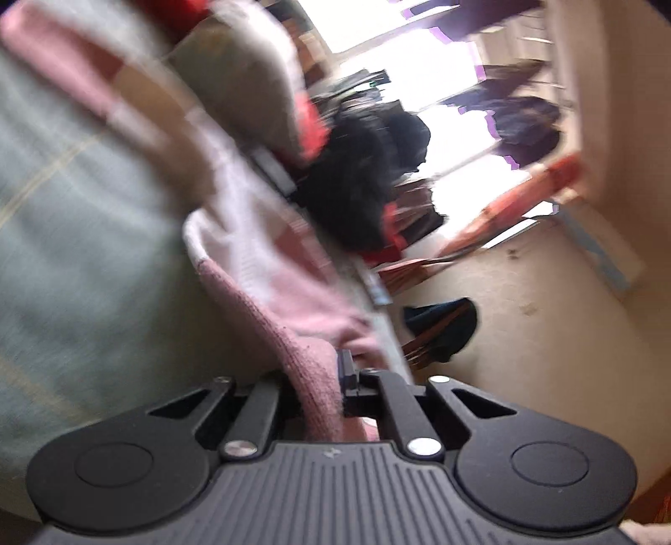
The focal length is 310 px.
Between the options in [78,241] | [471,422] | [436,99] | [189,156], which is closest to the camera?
[471,422]

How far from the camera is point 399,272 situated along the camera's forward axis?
99.49 inches

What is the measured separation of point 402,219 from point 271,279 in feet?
6.620

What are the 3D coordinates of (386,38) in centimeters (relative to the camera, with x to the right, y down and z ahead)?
(45.0, -204.5, 200.5)

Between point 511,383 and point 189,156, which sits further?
point 511,383

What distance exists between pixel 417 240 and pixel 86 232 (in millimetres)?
2445

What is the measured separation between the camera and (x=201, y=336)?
223 millimetres

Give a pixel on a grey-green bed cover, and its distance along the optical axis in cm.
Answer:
(76,235), 14.7 cm

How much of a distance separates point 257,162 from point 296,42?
4.507 feet

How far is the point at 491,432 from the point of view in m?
0.061

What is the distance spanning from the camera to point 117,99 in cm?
22.3

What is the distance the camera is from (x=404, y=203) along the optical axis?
2.265 meters

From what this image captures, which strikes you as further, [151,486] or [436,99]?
[436,99]

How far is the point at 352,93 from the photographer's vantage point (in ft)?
6.070

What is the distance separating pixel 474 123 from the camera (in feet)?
8.831

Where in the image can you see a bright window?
(420, 80)

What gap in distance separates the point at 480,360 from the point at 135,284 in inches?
79.11

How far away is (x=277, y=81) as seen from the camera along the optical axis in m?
0.620

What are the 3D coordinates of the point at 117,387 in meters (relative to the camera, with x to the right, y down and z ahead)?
(-0.119, 0.058, 0.136)
